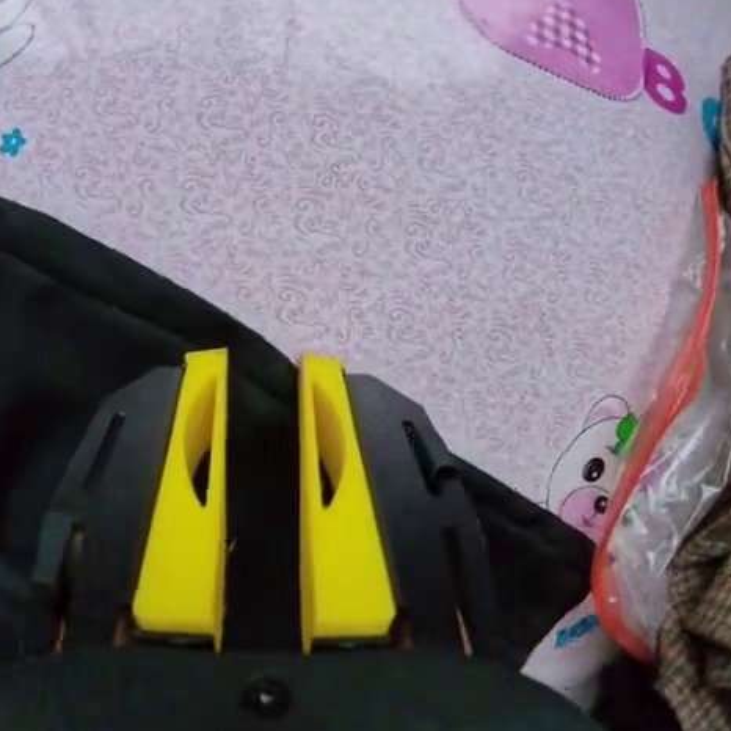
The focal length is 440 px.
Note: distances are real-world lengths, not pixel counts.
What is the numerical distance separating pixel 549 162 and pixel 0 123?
0.257 m

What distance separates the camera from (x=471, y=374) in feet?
0.656

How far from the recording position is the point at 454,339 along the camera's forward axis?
195 mm

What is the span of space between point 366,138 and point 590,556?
0.809ft

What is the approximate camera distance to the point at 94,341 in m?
0.153

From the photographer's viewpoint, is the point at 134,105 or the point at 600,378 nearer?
the point at 134,105

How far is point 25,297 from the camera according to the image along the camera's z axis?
143 millimetres

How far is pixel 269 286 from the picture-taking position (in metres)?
0.173

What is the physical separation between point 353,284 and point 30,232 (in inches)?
5.48

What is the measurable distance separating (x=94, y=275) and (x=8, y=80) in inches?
4.30

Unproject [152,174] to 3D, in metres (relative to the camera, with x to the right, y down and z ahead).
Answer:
(-0.084, -0.079, 0.154)

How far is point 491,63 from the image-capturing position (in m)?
0.178

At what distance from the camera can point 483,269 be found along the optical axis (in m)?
0.193

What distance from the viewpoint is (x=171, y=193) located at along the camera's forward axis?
15.7 cm

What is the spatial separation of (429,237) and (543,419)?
0.105m

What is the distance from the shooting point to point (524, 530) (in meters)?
0.215

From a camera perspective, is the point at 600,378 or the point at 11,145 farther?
the point at 600,378

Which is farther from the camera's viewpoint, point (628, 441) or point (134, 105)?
point (628, 441)

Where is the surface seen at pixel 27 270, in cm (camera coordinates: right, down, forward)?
(-13.7, -4.0, 14.1)

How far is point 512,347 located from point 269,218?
0.123m

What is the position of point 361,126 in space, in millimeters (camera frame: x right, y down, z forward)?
(2, -100, 170)
